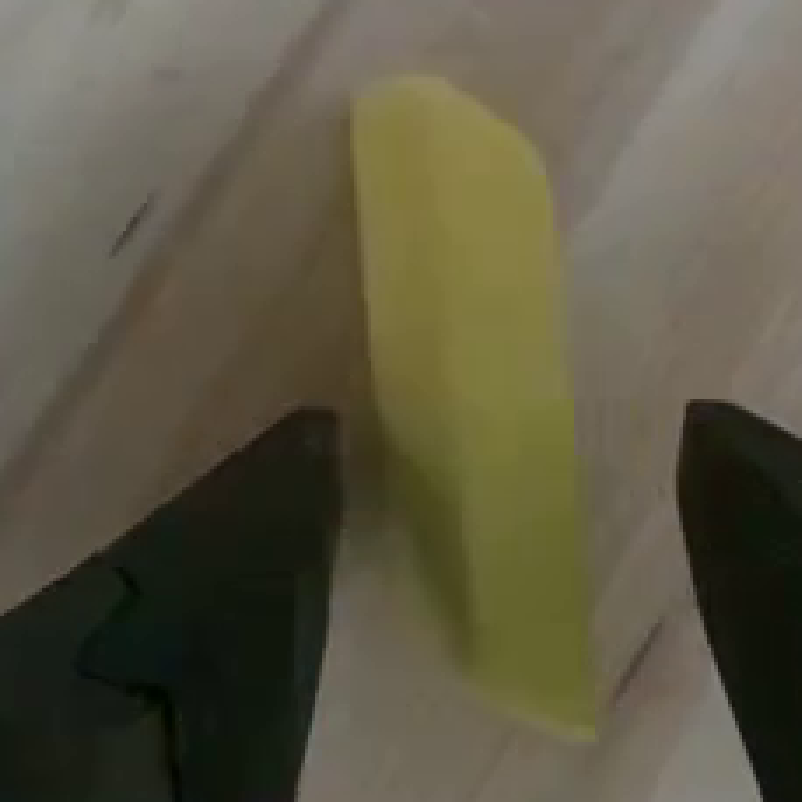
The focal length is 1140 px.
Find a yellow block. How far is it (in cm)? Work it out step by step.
Location: (450, 176)
Opposite edges: (443, 81), (502, 705)
Apparent size = √((502 − 443)² + (705 − 81)²) = 627 px
True size ≈ 5.6 cm
Depth = focal length × true size ÷ apparent size = 1140 × 5.6 ÷ 627 = 10.2 cm
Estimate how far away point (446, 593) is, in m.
0.10
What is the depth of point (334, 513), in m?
0.10
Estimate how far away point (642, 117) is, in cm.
11.2
